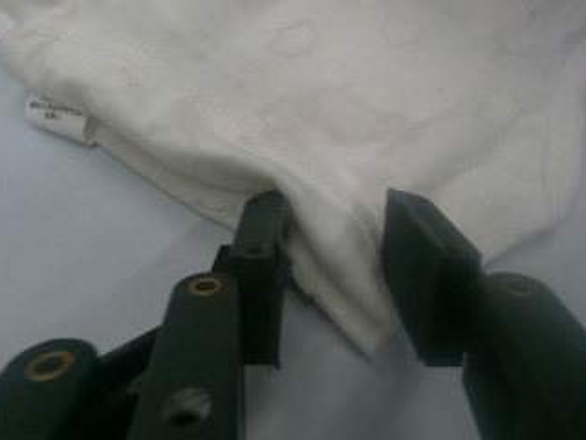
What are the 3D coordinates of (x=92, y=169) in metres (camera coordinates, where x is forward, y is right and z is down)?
(0.115, -0.058, -0.015)

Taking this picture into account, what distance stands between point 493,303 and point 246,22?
4.44 inches

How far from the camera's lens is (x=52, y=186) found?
0.366 feet

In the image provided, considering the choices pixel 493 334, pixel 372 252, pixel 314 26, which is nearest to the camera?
pixel 493 334

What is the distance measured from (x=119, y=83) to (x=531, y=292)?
0.108m

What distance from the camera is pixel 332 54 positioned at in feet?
0.404

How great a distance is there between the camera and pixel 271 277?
0.226 feet

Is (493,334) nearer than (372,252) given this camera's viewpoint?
Yes

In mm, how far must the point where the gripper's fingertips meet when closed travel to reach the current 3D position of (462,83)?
63

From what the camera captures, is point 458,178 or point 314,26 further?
point 314,26

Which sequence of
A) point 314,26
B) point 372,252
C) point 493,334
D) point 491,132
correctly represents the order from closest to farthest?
point 493,334 < point 372,252 < point 491,132 < point 314,26

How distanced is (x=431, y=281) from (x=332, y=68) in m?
0.074

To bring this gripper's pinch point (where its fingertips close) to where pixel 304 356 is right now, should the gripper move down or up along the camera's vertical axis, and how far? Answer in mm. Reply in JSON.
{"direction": "down", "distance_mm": 32}

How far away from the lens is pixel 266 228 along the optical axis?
7.7cm

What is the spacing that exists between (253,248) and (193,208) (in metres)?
0.043

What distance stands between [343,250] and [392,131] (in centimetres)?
4.0

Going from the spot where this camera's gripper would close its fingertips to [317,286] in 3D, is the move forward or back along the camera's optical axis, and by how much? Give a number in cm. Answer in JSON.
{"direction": "back", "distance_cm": 2.1}

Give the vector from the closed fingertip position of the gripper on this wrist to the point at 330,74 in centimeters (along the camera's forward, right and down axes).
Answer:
(0.5, 0.1, -4.5)

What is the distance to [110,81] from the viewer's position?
107 mm

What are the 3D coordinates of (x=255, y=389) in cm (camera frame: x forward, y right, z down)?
(9.6, -0.9, 4.1)

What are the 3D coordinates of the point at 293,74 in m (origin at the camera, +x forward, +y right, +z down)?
(0.114, 0.000, -0.042)

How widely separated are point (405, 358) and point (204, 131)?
0.244 ft

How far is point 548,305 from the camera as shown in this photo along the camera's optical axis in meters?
0.063

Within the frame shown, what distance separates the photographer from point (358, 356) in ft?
0.328

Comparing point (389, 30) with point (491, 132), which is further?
point (389, 30)

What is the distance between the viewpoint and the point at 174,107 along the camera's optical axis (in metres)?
0.095

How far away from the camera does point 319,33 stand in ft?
0.434
